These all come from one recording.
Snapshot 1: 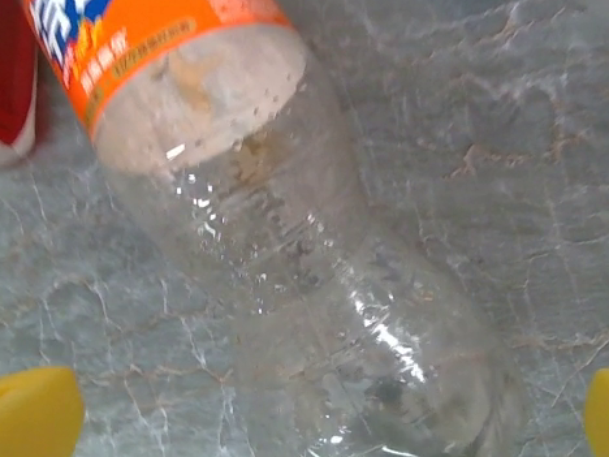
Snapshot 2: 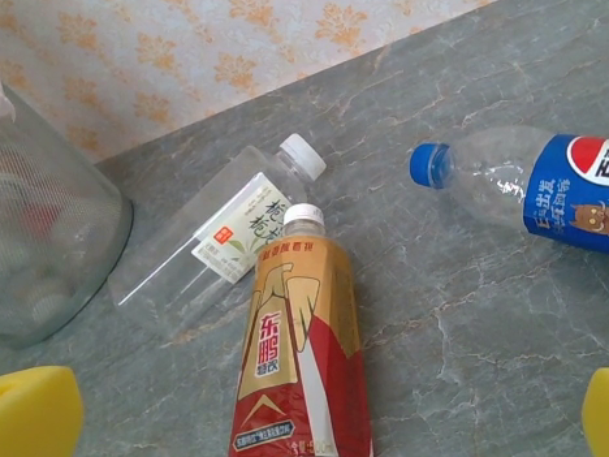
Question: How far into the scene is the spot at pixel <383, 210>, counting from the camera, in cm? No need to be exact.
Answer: 39 cm

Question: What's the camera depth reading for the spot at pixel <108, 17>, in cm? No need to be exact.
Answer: 57 cm

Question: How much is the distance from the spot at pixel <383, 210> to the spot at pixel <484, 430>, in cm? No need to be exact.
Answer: 18 cm

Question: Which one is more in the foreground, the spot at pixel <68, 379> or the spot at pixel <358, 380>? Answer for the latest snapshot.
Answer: The spot at pixel <68, 379>

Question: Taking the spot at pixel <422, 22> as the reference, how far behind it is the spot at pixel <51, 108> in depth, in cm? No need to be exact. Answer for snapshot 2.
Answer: 20 cm

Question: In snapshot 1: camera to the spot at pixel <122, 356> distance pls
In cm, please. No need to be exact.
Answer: 19 cm

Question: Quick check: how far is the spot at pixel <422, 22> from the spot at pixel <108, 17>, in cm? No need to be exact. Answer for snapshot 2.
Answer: 35 cm

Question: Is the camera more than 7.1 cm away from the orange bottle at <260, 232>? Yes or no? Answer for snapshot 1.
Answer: Yes

